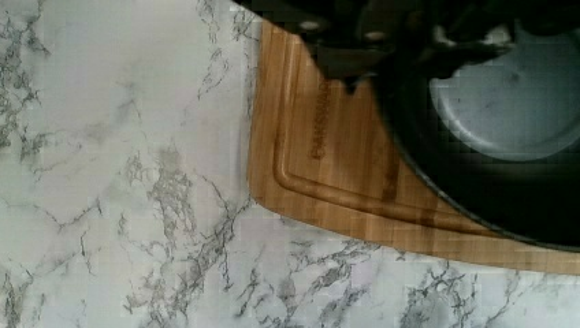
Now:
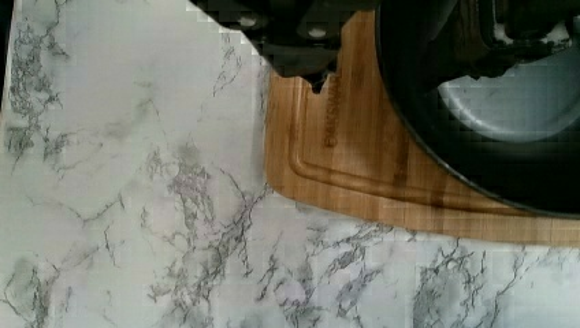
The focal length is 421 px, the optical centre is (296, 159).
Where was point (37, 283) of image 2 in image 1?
[10, 289]
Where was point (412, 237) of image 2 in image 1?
[401, 256]
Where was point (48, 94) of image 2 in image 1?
[27, 92]
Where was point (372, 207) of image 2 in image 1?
[359, 224]
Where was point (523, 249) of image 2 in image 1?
[516, 273]
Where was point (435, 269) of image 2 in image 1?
[424, 291]
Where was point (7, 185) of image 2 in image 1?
out of view
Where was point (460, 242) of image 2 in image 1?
[450, 264]
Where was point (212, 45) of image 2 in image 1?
[199, 46]
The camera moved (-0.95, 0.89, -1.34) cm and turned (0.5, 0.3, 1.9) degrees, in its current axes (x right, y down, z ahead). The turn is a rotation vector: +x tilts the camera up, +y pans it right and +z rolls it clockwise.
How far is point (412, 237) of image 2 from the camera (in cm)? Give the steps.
In image 1: (401, 256)
Lens distortion: small
With the camera's turn undone = (401, 256) rotated by (-0.5, -0.3, -1.9) degrees = (402, 256)
Parallax in y = 256 - 237 = 19 px
Pixels from centre = 256 - 159 = 97 px
Depth = (focal length * move down - pixels from centre * move ahead) / parallax = (421 * 0.89 - 97 * (-1.34)) / 19 = (374.69 - (-129.98)) / 19 = 504.67 / 19 = 26.6 cm
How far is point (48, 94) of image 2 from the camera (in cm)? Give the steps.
In image 1: (27, 92)
Lens distortion: small
With the camera's turn undone = (27, 92) rotated by (-0.5, -0.3, -1.9) degrees = (22, 105)
Parallax in x = 22 - 48 = -26 px
Pixels from centre = 22 - 296 = -274 px
Depth = (focal length * move right - pixels from centre * move ahead) / parallax = (421 * (-0.95) - (-274) * (-1.34)) / (-26) = (-399.95 - 367.16) / (-26) = -767.11 / (-26) = 29.5 cm
